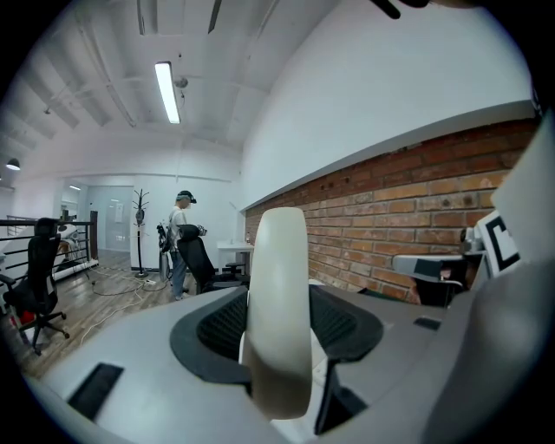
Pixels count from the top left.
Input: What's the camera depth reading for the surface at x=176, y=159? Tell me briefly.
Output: Close to 2.34 meters.
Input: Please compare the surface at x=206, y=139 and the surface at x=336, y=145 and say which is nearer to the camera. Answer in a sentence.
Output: Pretty sure it's the surface at x=336, y=145.
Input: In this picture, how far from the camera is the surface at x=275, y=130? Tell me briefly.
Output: 1.25 meters.
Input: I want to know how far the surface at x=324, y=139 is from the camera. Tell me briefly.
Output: About 0.62 meters.
